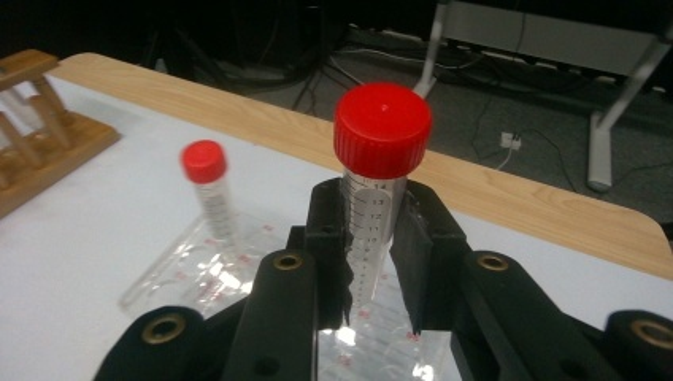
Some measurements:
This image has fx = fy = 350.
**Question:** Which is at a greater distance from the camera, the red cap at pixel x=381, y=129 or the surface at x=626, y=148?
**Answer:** The farther one is the surface at x=626, y=148.

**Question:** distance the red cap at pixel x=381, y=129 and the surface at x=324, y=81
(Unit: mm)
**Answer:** Around 1700 mm.

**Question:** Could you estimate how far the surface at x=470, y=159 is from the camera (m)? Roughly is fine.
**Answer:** Looks like 1.29 m.

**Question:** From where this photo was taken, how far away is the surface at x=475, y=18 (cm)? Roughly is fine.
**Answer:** Its depth is about 138 cm.

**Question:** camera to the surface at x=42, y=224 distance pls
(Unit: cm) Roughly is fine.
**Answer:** Somewhere near 29 cm.

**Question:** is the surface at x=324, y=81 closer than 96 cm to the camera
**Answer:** No.

